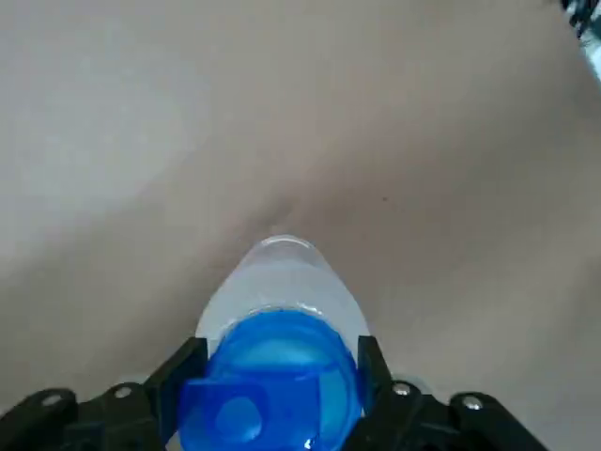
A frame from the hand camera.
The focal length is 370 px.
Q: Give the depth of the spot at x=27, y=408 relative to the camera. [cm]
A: Maybe 9.5 centimeters.
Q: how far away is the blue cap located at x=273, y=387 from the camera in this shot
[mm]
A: The blue cap located at x=273, y=387 sits about 126 millimeters away.
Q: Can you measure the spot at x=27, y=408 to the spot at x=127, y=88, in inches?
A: I get 14.2 inches.
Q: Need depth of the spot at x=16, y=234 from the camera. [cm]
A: I'd estimate 39.3 centimeters.
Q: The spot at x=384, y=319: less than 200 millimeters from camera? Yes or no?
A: No
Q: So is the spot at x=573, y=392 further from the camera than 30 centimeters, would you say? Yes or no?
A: Yes
